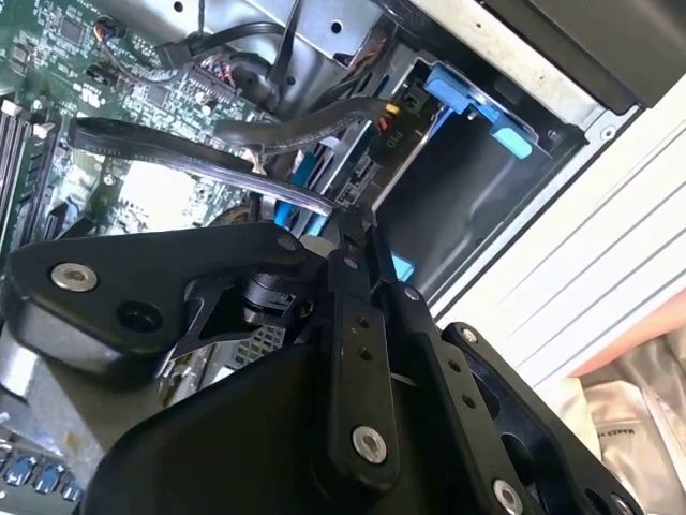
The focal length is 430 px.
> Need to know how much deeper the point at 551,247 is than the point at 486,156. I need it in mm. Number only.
149
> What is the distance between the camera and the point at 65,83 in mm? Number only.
279
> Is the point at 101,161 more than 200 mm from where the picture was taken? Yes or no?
Yes.
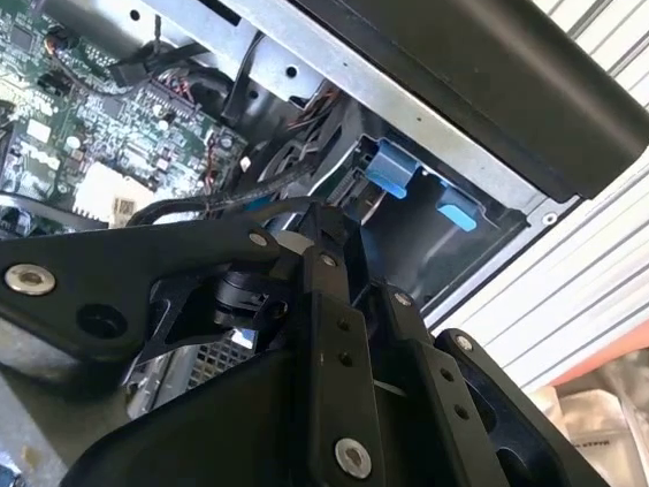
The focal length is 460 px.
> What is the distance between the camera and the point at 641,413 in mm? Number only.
622
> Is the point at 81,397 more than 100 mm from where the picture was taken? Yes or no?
No.
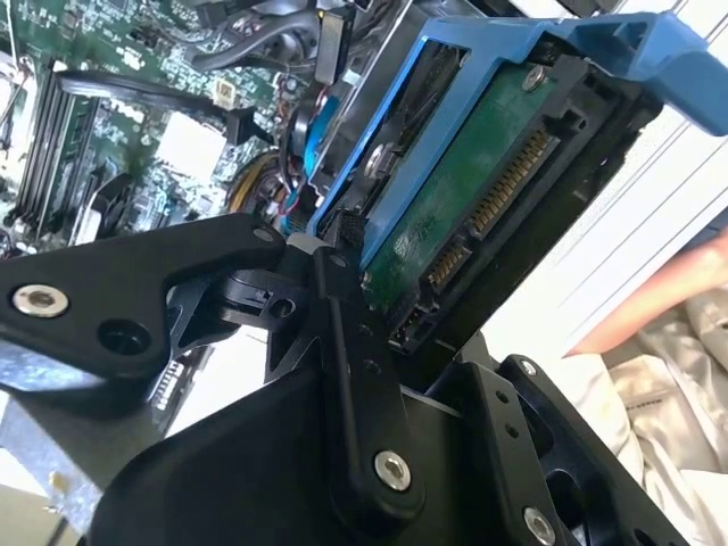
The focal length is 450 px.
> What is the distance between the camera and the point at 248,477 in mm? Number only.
60
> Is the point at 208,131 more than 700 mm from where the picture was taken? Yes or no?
No.
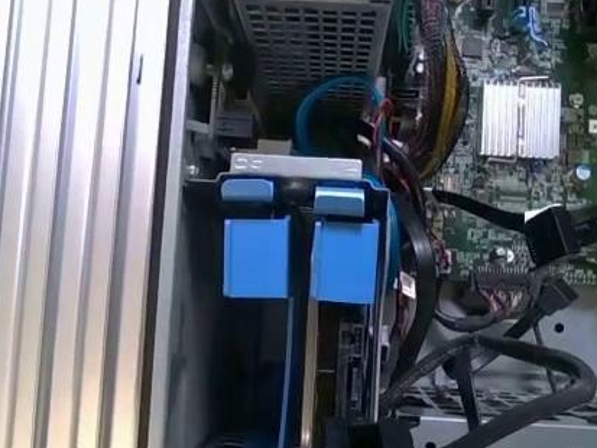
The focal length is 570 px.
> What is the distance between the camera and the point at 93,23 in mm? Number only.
372
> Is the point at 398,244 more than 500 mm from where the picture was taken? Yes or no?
No.
